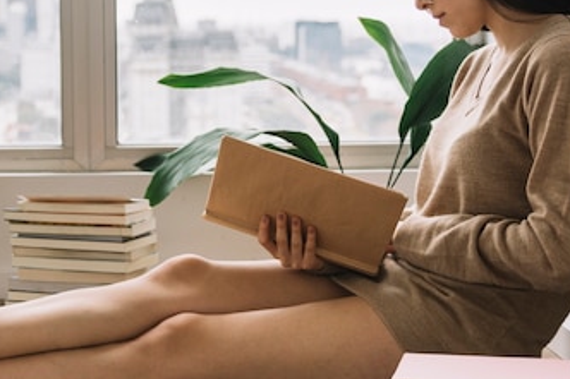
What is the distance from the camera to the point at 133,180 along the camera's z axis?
3884mm

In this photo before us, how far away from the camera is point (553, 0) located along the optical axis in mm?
2565

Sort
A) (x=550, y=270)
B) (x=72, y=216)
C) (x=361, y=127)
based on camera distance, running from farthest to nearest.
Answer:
(x=361, y=127) > (x=72, y=216) > (x=550, y=270)

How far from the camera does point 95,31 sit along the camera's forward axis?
153 inches

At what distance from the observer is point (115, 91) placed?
3.94 meters

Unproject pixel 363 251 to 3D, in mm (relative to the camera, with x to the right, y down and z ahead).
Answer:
(140, 111, 2555)

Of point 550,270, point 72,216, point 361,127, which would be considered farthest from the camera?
point 361,127

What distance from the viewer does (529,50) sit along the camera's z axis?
250 cm

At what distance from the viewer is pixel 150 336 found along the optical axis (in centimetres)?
256

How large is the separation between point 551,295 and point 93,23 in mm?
1804

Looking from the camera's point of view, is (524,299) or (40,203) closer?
(524,299)

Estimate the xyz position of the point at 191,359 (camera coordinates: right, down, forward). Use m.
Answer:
(-0.17, 0.31, 2.56)

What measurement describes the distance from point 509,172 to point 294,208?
38 centimetres

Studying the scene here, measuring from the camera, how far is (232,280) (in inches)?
105

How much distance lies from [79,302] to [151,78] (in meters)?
1.51

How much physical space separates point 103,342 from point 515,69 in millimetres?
886

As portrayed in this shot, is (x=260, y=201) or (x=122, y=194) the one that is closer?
(x=260, y=201)

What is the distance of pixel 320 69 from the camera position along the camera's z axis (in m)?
4.06

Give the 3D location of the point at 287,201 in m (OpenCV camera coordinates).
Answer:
(0.00, 0.02, 2.55)

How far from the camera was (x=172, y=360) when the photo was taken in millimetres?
2565

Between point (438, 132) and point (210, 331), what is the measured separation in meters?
0.59

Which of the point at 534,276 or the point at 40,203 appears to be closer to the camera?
the point at 534,276

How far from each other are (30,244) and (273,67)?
98 cm
